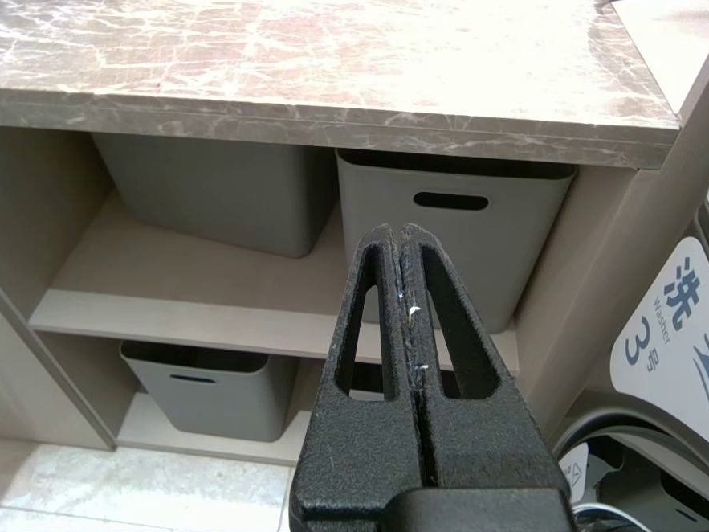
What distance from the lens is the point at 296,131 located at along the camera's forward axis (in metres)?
0.417

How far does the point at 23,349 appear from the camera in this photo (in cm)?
80.4

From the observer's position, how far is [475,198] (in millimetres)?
590

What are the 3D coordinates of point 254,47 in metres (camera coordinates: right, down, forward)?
(-0.090, -0.196, 0.463)

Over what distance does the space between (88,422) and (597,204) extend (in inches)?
37.75

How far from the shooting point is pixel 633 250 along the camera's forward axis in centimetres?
46.7

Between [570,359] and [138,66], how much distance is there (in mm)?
541

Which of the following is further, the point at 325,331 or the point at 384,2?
the point at 325,331

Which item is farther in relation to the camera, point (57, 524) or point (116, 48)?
point (57, 524)

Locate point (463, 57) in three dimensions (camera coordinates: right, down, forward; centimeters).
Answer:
(9.4, -18.1, 44.8)

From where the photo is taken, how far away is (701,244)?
1.071 feet

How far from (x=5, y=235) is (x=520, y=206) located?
0.681 meters

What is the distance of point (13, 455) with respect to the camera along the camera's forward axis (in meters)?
1.098

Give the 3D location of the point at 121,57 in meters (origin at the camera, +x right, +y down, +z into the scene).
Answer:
(-0.204, -0.182, 0.451)

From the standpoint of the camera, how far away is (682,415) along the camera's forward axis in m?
0.331

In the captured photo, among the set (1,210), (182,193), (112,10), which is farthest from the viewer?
(182,193)

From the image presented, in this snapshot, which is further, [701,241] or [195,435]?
[195,435]

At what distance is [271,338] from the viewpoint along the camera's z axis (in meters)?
0.770

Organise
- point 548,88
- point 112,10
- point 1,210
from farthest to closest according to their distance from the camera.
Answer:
point 1,210 → point 112,10 → point 548,88

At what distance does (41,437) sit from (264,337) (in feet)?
2.130

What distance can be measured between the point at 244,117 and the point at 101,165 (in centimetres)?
64.5

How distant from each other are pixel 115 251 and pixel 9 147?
0.760ft

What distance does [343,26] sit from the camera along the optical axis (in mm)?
492
